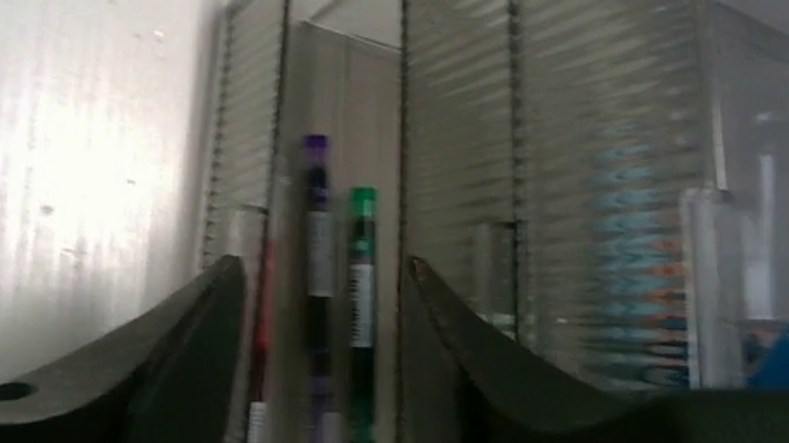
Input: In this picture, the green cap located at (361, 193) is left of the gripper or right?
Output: My answer: right.
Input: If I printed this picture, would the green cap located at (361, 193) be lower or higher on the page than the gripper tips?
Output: In the picture, the green cap located at (361, 193) appears higher than the gripper tips.
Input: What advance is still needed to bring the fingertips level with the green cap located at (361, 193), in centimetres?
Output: About 8.5 centimetres.
